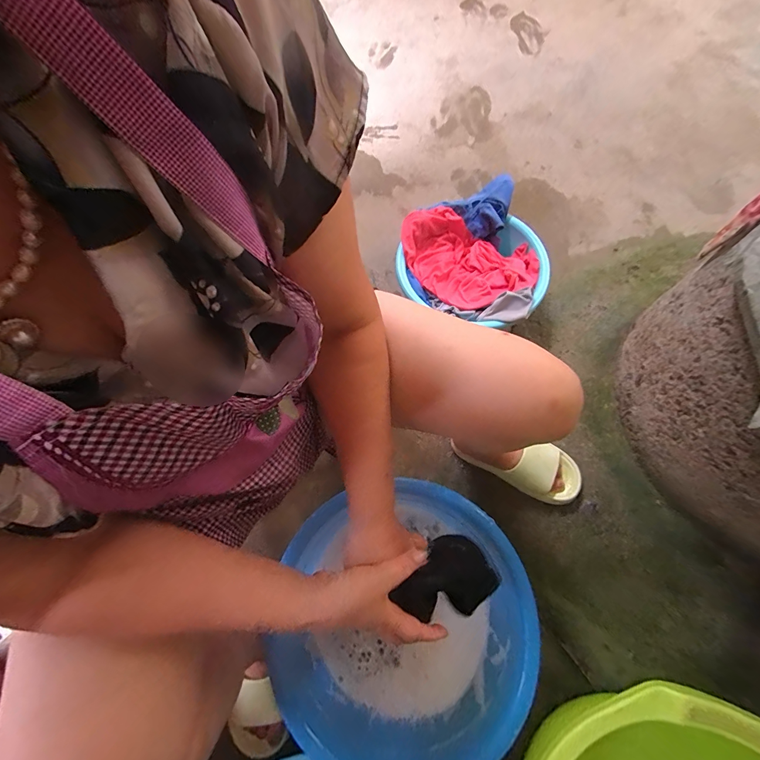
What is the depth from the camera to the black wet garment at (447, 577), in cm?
40.5
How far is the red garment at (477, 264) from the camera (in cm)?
79.5
